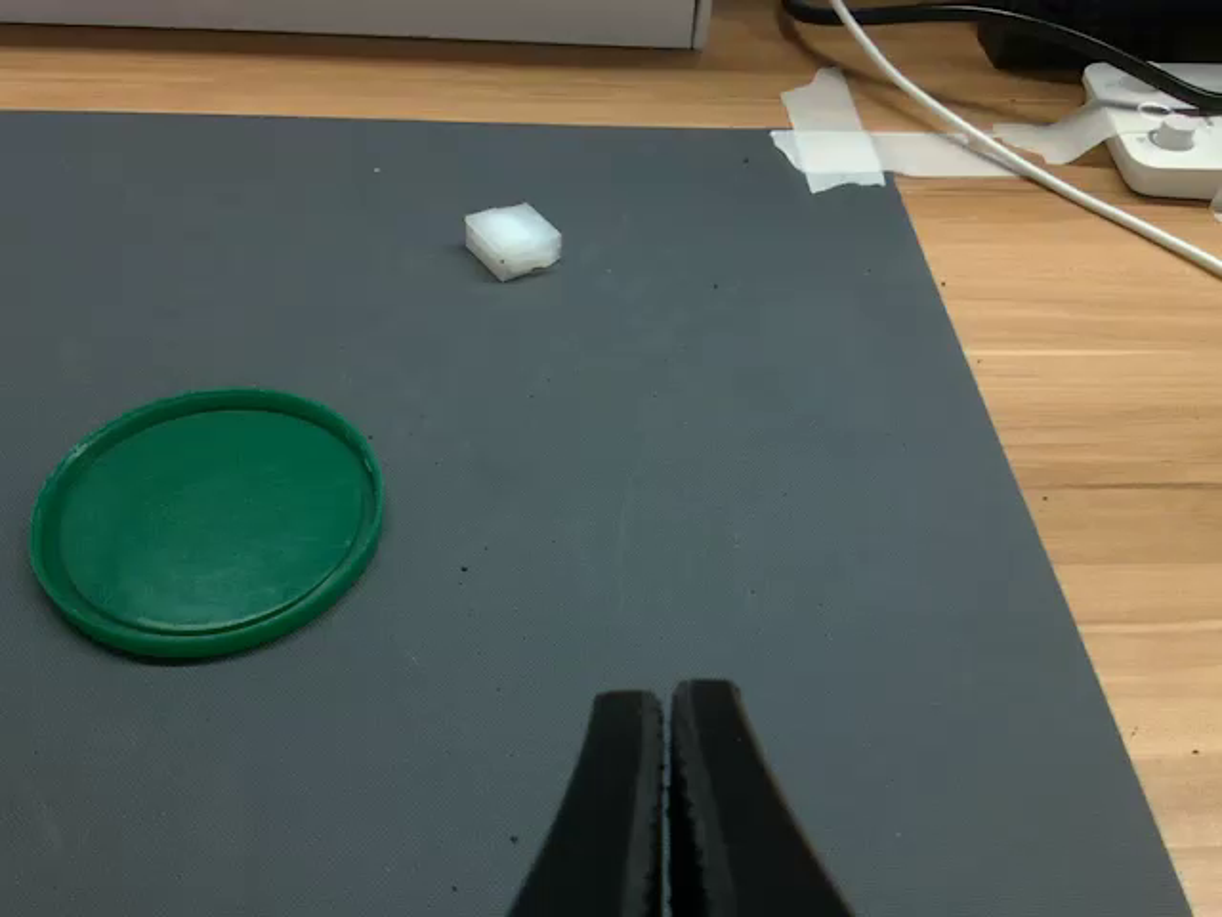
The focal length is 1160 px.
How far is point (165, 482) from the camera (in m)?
0.302
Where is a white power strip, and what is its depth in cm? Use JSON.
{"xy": [1165, 130], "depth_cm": 43.4}
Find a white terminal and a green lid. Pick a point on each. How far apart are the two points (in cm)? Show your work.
White terminal: pixel (512, 237), depth ≈ 37.3 cm
Green lid: pixel (207, 518), depth ≈ 29.5 cm
Offset across the image ≈ 11.1 cm
Depth offset = 37.3 - 29.5 = 7.8 cm
Distance = sqrt(offset across the image^2 + depth offset^2) = sqrt(11.1^2 + 7.8^2) = 13.6 cm
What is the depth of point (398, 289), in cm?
36.9
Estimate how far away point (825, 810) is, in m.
0.252
